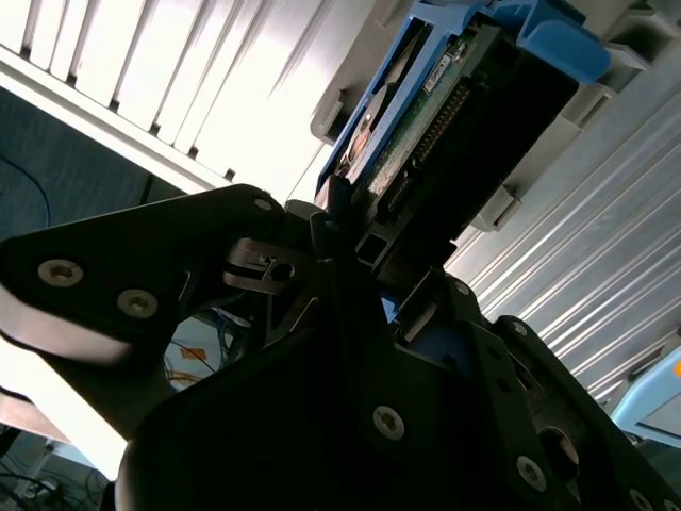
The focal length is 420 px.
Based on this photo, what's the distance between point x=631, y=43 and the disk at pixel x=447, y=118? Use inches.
That's roughly 11.8 inches.
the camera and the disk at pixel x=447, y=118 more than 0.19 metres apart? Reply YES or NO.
NO
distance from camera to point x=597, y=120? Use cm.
36.6 centimetres, roughly.
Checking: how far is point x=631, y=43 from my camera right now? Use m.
0.315 metres.
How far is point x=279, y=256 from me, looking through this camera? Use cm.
Point x=279, y=256 sits about 11.1 centimetres away.
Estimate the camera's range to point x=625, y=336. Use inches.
19.4 inches, roughly.
